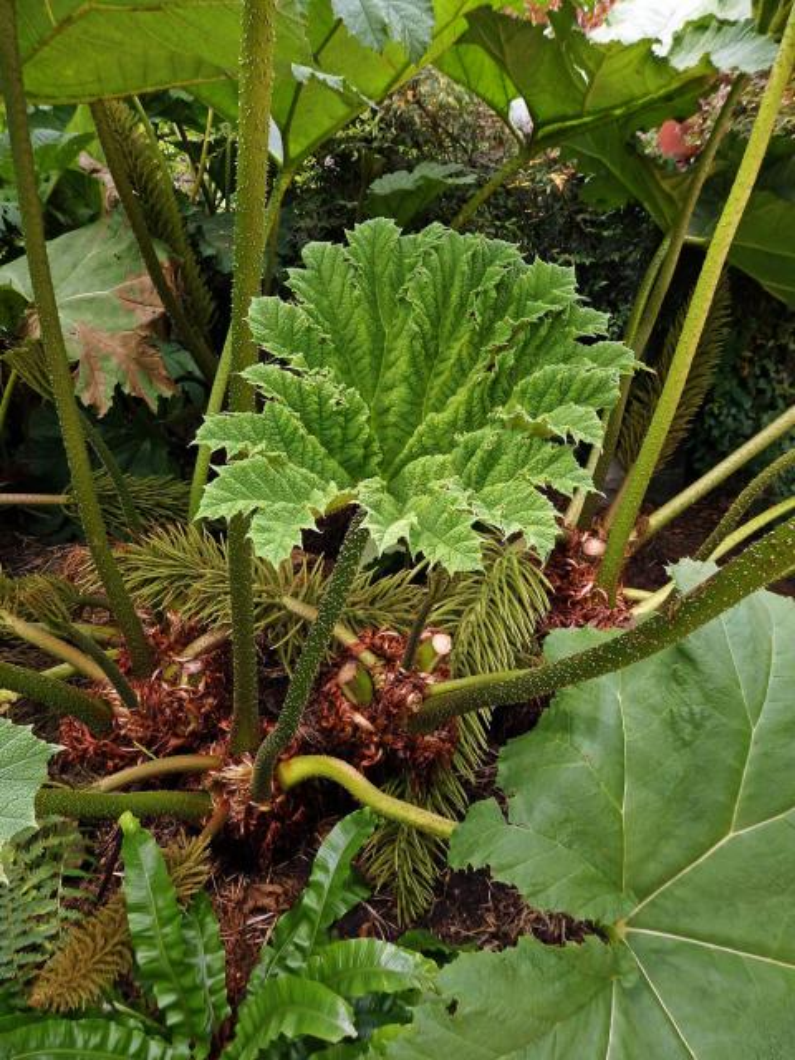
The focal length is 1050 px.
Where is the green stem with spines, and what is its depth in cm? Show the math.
Location: (663, 275)
Edges: (580, 527), (739, 77)
Size in the image = √((739 - 580)² + (527 - 77)²) = 477 px
Actual size ≈ 84.6 cm
Distance = focal length × actual size / size in the image = 1050 × 84.6 / 477 = 186.2 cm
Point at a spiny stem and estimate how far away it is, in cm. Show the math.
Location: (312, 658)
Edges: (255, 800), (361, 512)
Size in the image = √((361 - 255)² + (800 - 512)²) = 307 px
Actual size ≈ 36.0 cm
Distance = focal length × actual size / size in the image = 1050 × 36.0 / 307 = 123.1 cm
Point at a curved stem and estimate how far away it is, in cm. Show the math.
Location: (227, 360)
Edges: (187, 512), (284, 171)
Size in the image = √((284 - 187)² + (512 - 171)²) = 355 px
Actual size ≈ 58.3 cm
Distance = focal length × actual size / size in the image = 1050 × 58.3 / 355 = 172.4 cm
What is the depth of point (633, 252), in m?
2.186
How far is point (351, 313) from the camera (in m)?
1.213
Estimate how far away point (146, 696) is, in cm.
157.9
